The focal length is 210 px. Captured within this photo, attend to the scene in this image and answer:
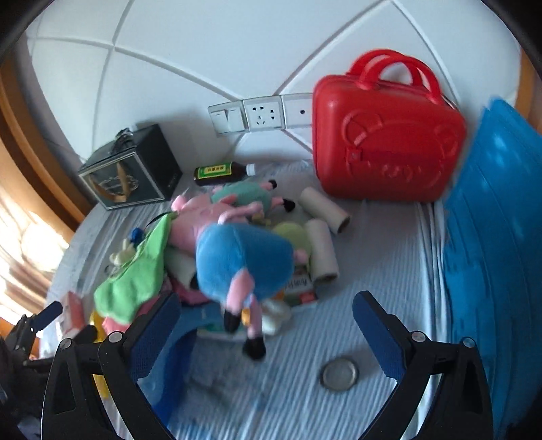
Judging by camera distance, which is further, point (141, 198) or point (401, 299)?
point (141, 198)

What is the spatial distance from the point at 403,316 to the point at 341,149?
11.62 inches

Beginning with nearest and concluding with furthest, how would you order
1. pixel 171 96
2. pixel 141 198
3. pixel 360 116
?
pixel 360 116 < pixel 171 96 < pixel 141 198

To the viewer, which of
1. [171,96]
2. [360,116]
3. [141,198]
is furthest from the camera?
[141,198]

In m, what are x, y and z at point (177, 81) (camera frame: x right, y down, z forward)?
(-0.188, -0.309, 0.323)

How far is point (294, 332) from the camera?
29.5cm

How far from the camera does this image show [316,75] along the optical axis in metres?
0.303

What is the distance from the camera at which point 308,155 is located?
18.81 inches

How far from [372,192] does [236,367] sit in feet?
1.297

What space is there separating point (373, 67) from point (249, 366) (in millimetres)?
486

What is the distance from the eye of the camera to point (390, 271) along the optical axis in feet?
1.034

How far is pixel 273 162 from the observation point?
1.657 feet

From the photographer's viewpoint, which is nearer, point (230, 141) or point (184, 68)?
point (184, 68)

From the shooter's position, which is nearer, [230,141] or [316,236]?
[316,236]

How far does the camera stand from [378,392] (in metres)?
0.209

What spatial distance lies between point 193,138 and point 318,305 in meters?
0.458

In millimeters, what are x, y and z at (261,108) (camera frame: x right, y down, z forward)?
(-14, -252, 382)

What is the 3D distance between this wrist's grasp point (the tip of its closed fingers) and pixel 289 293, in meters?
0.182

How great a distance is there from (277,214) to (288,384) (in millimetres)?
302

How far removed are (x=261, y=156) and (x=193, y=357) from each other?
0.456m

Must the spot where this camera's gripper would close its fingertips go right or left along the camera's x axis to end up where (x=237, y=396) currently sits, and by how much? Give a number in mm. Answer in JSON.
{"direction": "left", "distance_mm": 48}

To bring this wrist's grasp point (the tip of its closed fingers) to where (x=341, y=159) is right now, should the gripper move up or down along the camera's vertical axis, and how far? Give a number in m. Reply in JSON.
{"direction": "up", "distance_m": 0.157}

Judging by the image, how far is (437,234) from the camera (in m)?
0.312

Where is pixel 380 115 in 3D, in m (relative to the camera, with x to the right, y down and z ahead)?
(0.168, -0.170, 0.245)

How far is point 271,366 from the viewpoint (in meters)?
0.269

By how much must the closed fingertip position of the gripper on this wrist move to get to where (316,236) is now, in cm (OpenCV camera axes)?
(7.6, -2.6, 19.7)

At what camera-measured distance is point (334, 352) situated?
0.869ft
